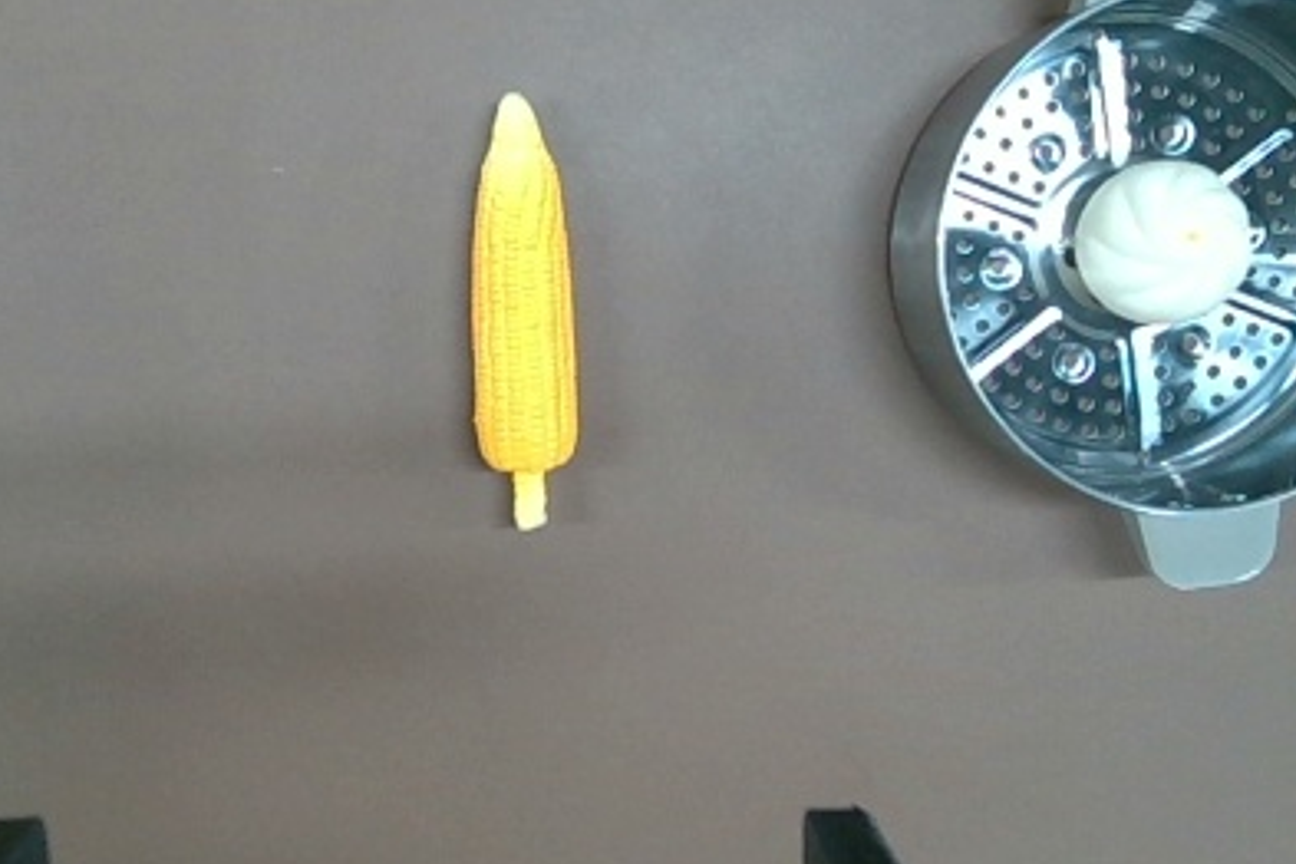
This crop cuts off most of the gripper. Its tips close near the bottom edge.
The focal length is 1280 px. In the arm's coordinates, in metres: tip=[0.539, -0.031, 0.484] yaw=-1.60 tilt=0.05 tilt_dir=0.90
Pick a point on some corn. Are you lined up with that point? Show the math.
Corn: pixel (525, 413)
Where the gripper would land: (517, 414)
Offset right in the picture ≈ 0.004 m
Offset up in the picture ≈ 0.000 m
Picture right, in the arm's axes = (cos(yaw), sin(yaw)) = (cos(-1.60), sin(-1.60)) = (-0.029, -1.000)
Picture up, in the arm's axes = (-sin(yaw), cos(yaw)) = (1.000, -0.029)
Move = offset right × picture right + offset up × picture up = 0.004 × (-0.029, -1.000) + 0.000 × (1.000, -0.029) = (0.000, -0.004) m
New position = tip + move = (0.539, -0.031) + (0.000, -0.004) = (0.539, -0.035) m
Distance to move = √(0.000² + (-0.004)²) = 0.004 m
Lined up (within 0.02 m)? 0.004 < 0.02, so yes
